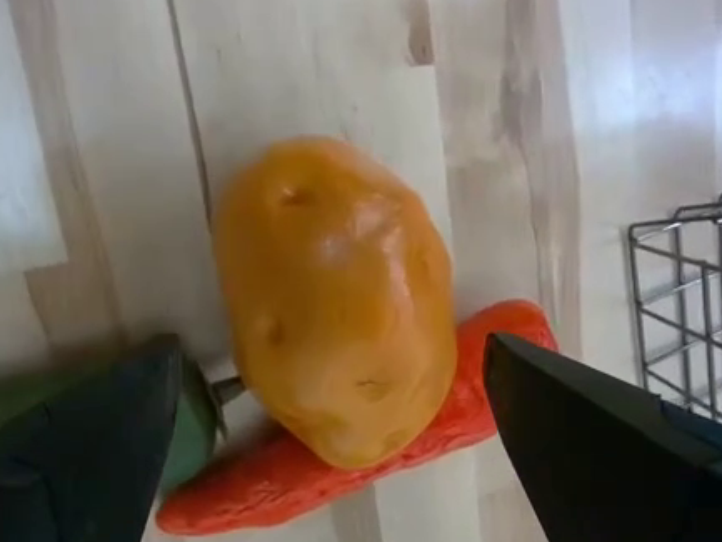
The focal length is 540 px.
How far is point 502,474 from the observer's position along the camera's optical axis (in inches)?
9.09

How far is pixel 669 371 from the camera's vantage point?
0.845 ft

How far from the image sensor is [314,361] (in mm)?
131

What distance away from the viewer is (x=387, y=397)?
0.14 m

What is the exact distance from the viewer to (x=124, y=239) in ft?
0.52

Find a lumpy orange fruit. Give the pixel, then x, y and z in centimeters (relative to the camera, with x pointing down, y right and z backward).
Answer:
(337, 299), at (0.7, -0.6, -13.1)

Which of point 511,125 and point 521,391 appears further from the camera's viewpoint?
point 511,125

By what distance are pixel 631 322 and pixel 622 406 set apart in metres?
0.18

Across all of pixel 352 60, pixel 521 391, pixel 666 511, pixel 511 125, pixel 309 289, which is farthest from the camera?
pixel 511 125

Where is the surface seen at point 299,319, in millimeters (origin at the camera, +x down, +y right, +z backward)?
(12, -15, -131)

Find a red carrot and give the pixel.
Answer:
(437,427)

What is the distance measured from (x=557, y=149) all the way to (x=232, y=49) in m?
0.13

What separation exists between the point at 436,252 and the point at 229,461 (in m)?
0.10

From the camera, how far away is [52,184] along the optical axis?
0.15 metres

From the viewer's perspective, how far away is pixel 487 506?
230mm

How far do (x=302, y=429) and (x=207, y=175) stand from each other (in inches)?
3.25

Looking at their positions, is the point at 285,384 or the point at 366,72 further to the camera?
the point at 366,72

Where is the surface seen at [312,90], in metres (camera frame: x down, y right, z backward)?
(-0.059, -0.016, -0.177)

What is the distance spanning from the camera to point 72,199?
152mm
